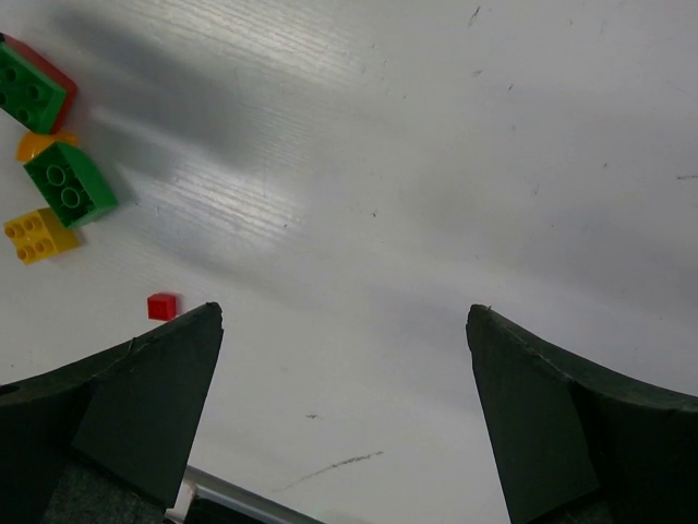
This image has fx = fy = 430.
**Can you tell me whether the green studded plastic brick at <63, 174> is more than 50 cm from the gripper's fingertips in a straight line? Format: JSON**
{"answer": false}

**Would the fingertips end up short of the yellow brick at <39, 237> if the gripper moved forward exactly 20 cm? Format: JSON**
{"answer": false}

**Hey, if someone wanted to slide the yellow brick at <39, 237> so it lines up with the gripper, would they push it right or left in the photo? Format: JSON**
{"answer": "right"}

